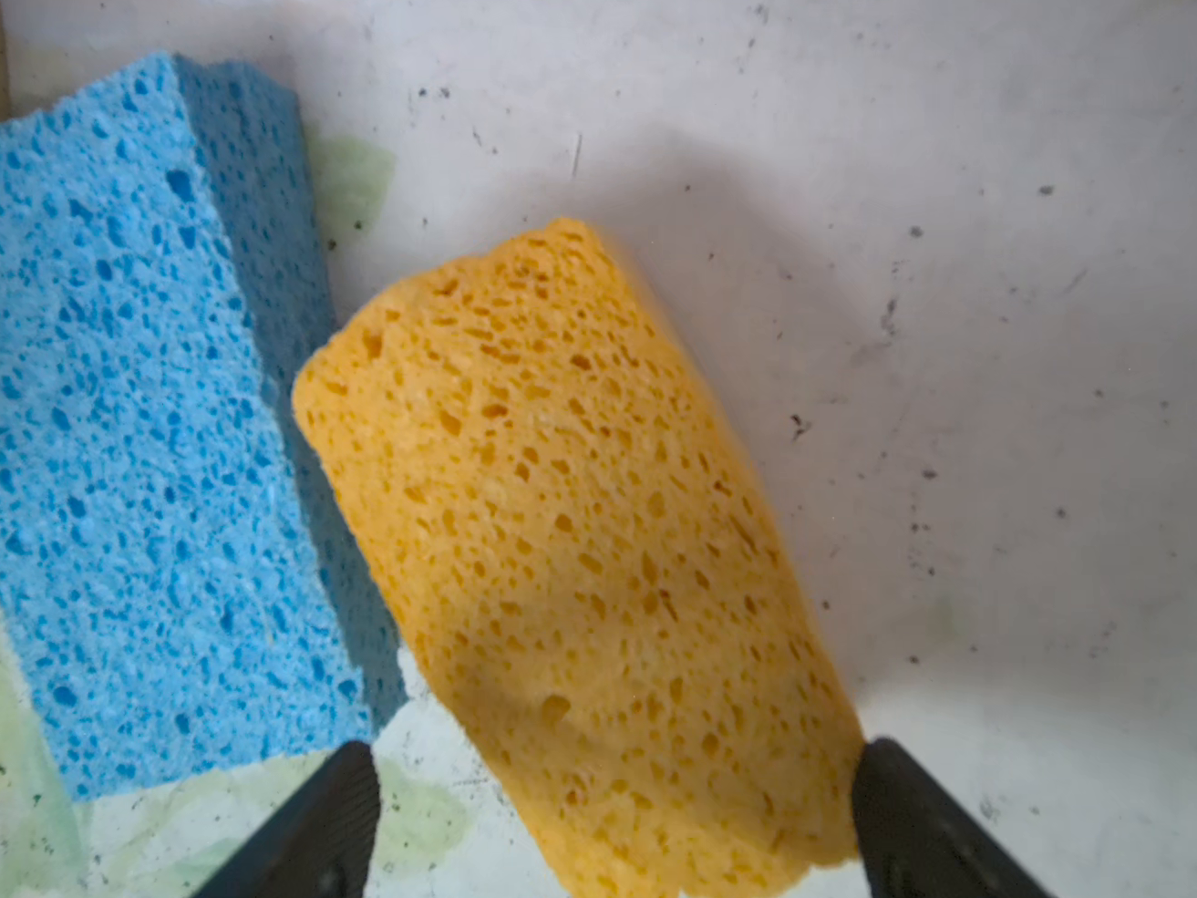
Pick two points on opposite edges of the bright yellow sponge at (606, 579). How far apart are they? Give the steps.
Physical size ≈ 6.4 cm
Endpoints: (423, 672), (763, 500)
Apparent size = √((763 − 423)² + (672 − 500)²) = 381 px
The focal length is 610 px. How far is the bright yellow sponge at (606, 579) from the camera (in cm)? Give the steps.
Depth = focal length × physical size / apparent size = 610 × 6.4 / 381 = 10.2 cm
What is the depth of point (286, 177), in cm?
12.6
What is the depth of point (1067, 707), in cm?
12.3
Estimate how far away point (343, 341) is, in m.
0.103
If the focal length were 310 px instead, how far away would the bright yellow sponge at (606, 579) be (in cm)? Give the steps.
Depth = focal length × physical size / apparent size = 310 × 6.4 / 381 = 5.2 cm
